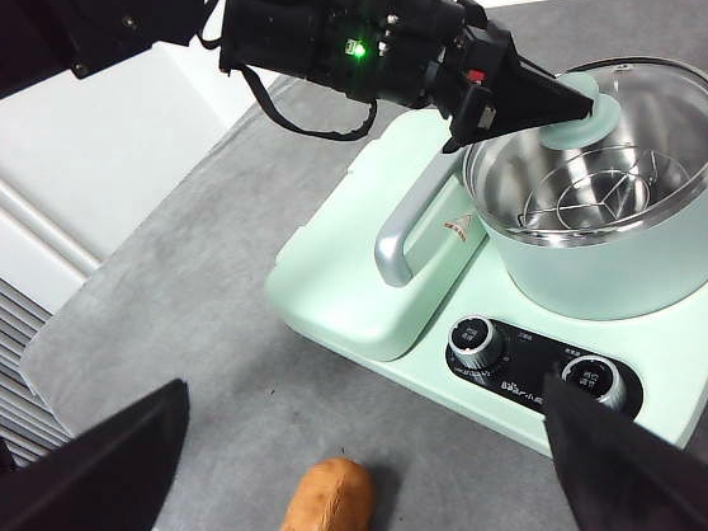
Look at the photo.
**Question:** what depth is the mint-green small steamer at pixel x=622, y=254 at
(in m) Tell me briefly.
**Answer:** Around 0.322 metres.

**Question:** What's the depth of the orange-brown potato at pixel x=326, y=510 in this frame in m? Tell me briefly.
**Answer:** Around 0.398 metres.

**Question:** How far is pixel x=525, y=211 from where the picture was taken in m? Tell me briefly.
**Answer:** Somewhere near 0.385 metres.

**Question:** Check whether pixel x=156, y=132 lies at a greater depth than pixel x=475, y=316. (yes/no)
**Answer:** yes

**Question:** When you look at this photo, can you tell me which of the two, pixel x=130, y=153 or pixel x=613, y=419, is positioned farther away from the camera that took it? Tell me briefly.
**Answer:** Pixel x=130, y=153, I'd say.

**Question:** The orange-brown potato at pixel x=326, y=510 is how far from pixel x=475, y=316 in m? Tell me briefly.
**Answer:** About 0.168 metres apart.

